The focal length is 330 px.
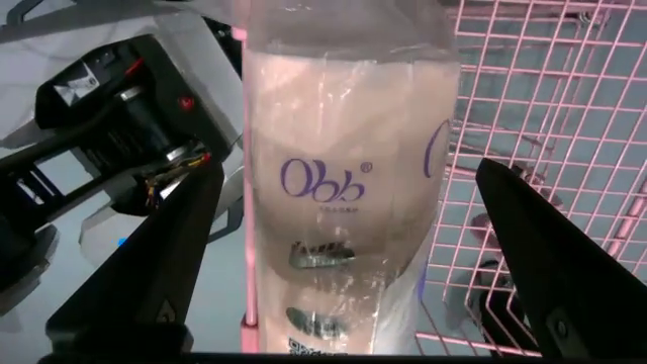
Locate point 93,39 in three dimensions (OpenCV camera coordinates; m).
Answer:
(-0.421, -0.258, 0.597)

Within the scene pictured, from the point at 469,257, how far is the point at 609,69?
193 mm

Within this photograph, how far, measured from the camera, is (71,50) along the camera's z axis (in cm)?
60.8

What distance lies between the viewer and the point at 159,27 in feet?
1.899

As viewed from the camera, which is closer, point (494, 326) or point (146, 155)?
point (494, 326)

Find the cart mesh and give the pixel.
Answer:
(547,111)

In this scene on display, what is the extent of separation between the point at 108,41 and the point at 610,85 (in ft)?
2.380

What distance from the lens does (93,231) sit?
0.747 metres

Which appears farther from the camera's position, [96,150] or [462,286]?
[96,150]

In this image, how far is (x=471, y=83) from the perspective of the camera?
0.261 metres

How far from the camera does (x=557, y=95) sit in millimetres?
265

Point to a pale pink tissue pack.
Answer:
(348,202)

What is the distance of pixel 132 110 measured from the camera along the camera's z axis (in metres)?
0.650

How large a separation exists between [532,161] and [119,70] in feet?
2.281

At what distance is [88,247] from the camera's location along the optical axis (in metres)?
0.770

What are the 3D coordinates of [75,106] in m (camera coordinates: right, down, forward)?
(-0.512, -0.154, 0.673)

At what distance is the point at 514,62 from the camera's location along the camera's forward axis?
0.254 m

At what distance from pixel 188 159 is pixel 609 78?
744 mm
